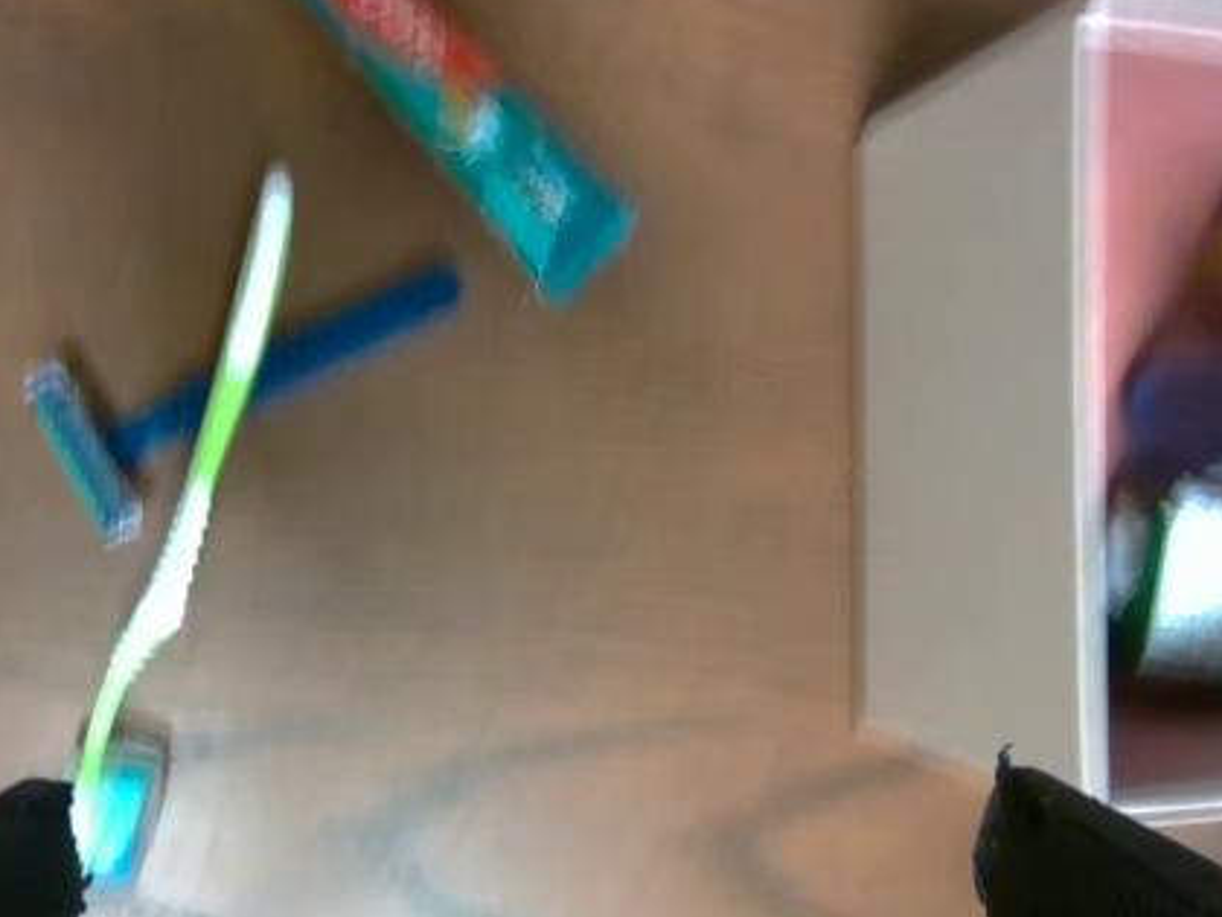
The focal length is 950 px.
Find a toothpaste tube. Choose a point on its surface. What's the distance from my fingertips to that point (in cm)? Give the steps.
Where the fingertips would meet: pixel (500, 822), depth ≈ 9.5 cm
Toothpaste tube: pixel (557, 213), depth ≈ 26.6 cm
Ahead = object depth - fingertip depth = 26.6 - 9.5 = 17.1 cm
Right of the fingertips ≈ 1.4 cm
Down from the fingertips ≈ -11.1 cm
Straight-line distance = sqrt(ahead^2 + right^2 + down^2) = sqrt(17.1^2 + 1.4^2 + (-11.1)^2) = 20.4 cm
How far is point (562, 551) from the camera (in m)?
0.278
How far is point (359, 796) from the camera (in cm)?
26.5
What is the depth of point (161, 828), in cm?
25.3
